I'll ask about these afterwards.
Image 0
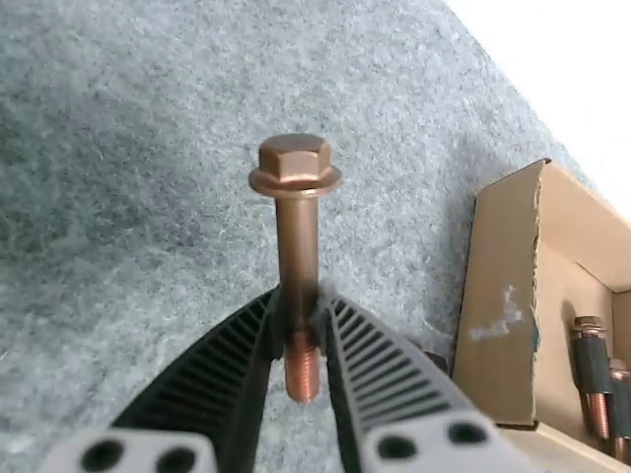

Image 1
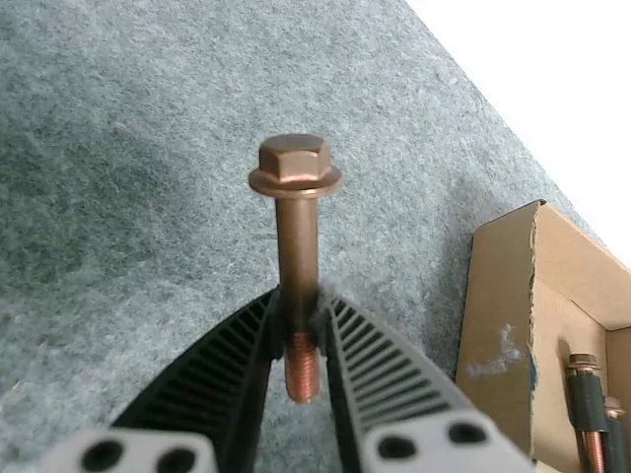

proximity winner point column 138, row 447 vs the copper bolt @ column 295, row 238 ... point column 138, row 447
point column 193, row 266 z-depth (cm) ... 19
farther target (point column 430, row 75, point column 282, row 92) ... point column 430, row 75
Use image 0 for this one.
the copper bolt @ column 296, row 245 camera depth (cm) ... 11
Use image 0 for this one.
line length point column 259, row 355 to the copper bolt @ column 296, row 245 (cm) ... 3
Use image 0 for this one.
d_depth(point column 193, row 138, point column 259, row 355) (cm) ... 9
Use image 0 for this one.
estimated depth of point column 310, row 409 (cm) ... 19
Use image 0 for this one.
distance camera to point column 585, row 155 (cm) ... 38
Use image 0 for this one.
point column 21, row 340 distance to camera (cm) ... 15
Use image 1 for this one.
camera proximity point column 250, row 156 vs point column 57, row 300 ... point column 57, row 300
